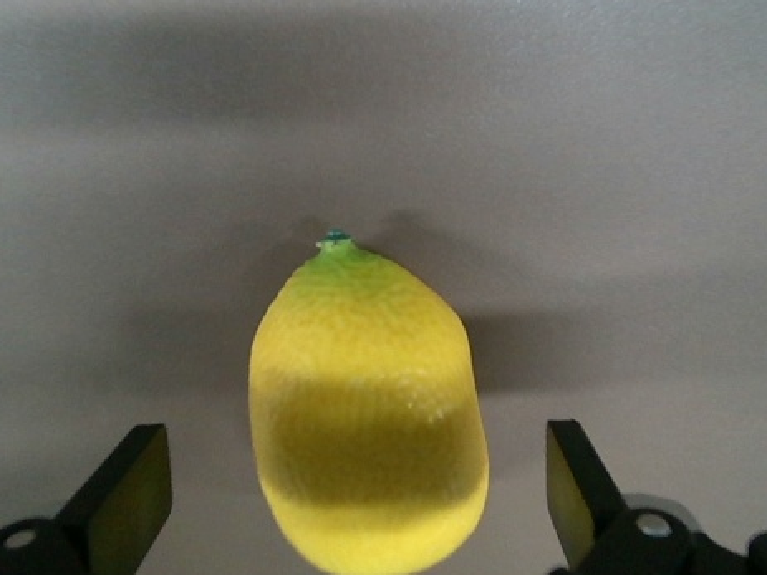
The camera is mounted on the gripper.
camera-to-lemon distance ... 0.14 meters.
